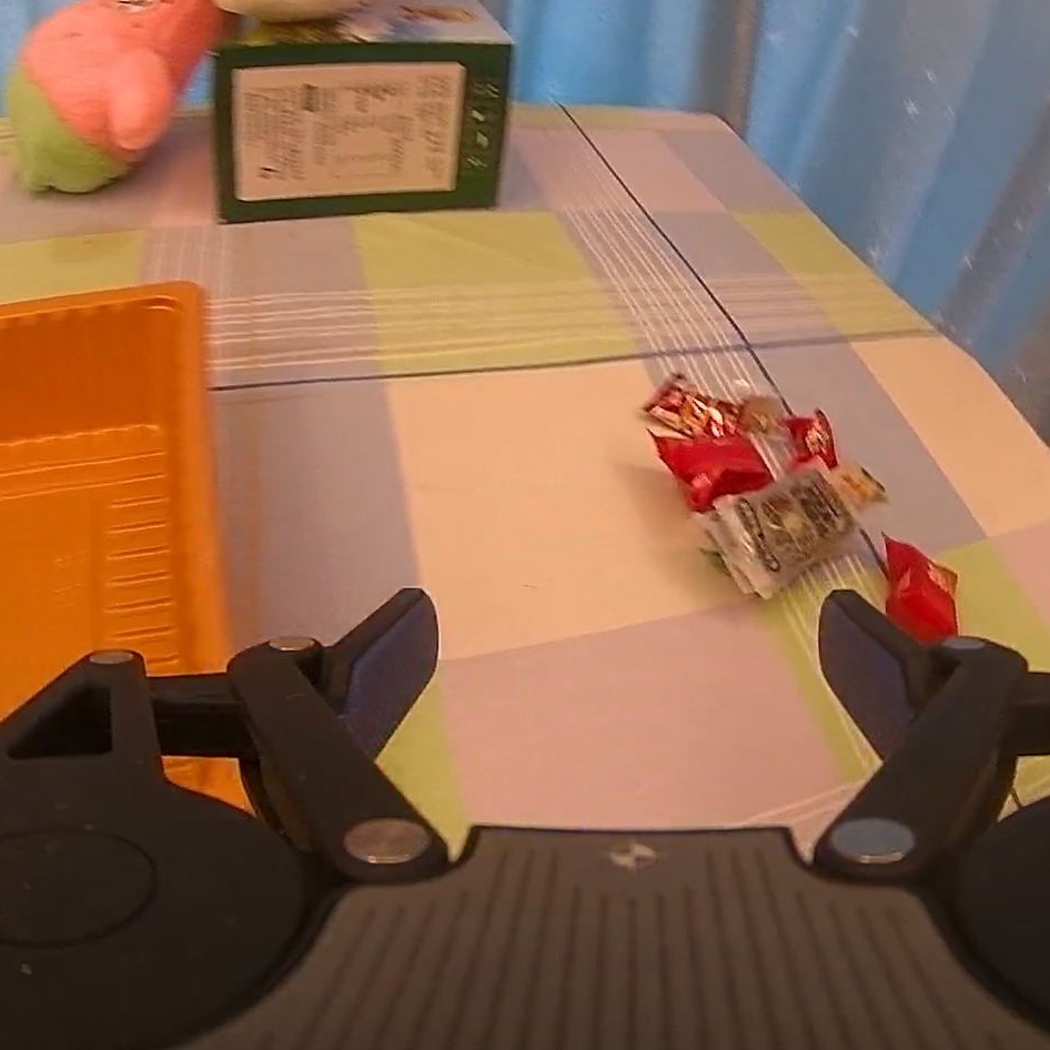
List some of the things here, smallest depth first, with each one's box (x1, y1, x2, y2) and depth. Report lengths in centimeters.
1. red wrapped candy: [884, 537, 959, 646], 34.3 cm
2. red wrapped candy: [652, 434, 774, 513], 38.0 cm
3. red wrapped candy: [781, 411, 838, 470], 43.1 cm

